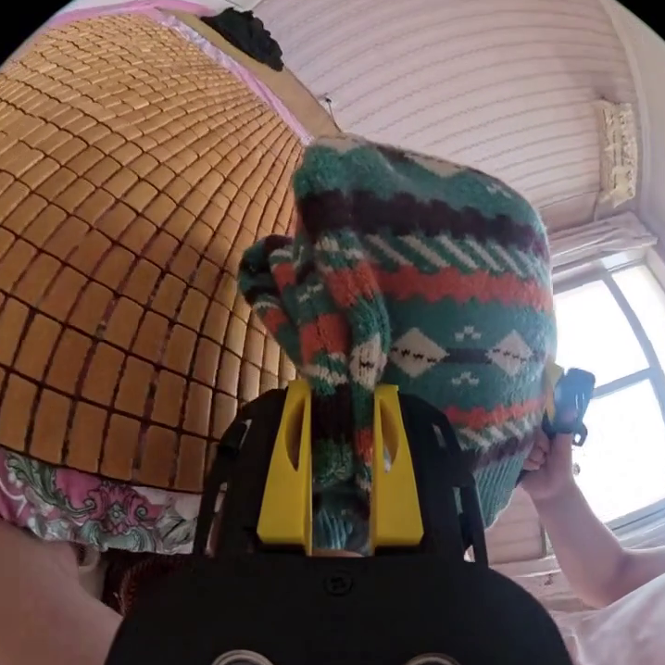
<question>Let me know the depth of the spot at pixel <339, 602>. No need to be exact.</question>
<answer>3 cm</answer>
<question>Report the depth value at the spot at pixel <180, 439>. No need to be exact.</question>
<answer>15 cm</answer>
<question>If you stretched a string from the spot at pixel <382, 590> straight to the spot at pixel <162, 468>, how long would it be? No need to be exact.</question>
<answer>16 cm</answer>
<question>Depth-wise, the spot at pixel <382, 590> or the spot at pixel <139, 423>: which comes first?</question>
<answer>The spot at pixel <382, 590></answer>
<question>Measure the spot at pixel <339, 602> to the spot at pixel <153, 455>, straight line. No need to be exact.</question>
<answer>15 cm</answer>
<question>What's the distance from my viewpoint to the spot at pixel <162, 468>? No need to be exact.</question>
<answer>13 cm</answer>
